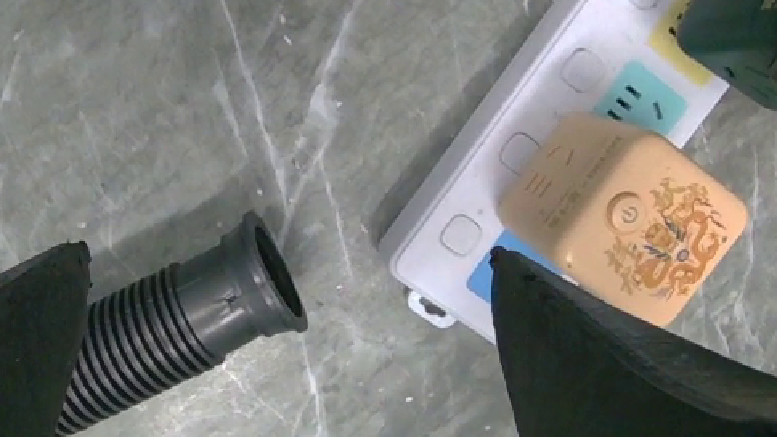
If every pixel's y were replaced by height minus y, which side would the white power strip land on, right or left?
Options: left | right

right

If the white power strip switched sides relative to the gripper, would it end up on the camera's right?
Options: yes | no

no

